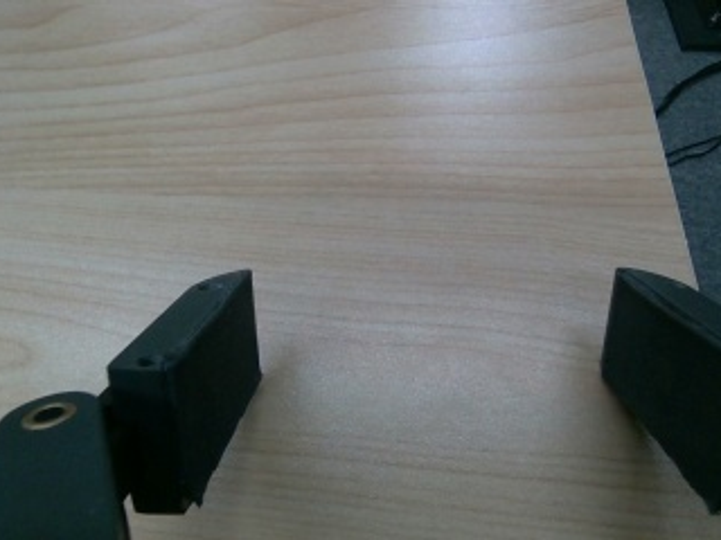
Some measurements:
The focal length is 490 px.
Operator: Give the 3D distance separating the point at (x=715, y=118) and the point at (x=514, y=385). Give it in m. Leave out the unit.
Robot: 1.324
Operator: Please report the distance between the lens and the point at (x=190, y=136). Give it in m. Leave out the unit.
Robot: 0.149
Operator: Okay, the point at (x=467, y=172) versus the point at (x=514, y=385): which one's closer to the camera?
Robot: point at (x=514, y=385)
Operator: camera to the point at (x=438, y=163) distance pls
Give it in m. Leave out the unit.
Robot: 0.135
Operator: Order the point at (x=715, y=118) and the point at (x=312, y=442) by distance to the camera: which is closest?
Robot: point at (x=312, y=442)
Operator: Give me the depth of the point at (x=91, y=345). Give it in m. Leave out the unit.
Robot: 0.119
